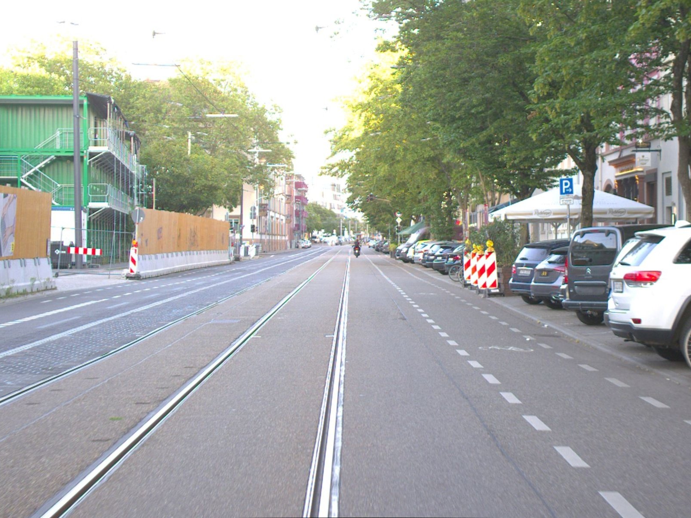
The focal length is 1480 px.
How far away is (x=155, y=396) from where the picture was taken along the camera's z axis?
14.2 metres

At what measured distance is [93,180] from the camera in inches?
2829

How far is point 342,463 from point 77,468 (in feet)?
5.79

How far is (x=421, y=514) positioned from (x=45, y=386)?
26.2ft

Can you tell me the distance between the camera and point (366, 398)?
14.0 m

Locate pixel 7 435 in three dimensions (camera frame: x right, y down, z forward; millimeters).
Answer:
(-2608, 1353, 11445)

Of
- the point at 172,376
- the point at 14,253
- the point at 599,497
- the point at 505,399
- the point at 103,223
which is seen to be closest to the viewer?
the point at 599,497

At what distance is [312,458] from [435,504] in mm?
1885

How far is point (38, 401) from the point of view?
1381cm

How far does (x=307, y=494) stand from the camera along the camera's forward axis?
8793 mm

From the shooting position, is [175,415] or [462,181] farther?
[462,181]

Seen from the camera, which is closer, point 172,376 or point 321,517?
point 321,517

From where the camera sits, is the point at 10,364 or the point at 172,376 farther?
the point at 10,364

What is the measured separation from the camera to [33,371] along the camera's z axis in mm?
17049

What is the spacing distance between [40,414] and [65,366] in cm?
501

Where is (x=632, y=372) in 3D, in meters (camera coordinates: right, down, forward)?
(3.50, 1.37, 18.01)

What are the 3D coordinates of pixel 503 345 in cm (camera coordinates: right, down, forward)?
(232, 127, 2175)

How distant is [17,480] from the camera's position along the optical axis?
923cm

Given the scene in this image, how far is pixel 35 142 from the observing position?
253ft

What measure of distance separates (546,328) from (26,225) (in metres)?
19.4

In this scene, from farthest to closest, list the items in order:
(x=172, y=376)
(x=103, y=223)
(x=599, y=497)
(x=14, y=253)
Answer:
1. (x=103, y=223)
2. (x=14, y=253)
3. (x=172, y=376)
4. (x=599, y=497)

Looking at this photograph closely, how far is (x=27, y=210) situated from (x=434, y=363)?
2516 centimetres

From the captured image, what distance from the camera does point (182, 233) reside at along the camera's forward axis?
72087 millimetres
